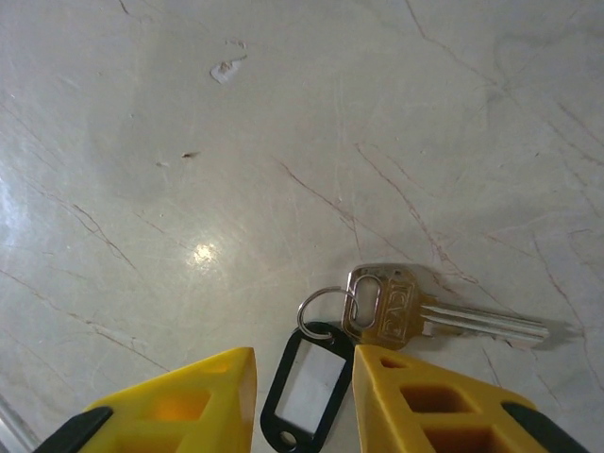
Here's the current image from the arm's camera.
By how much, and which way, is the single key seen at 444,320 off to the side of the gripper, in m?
I'd say 0.039 m to the right.

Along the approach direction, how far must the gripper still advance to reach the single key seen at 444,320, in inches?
Something like 0.5 in.

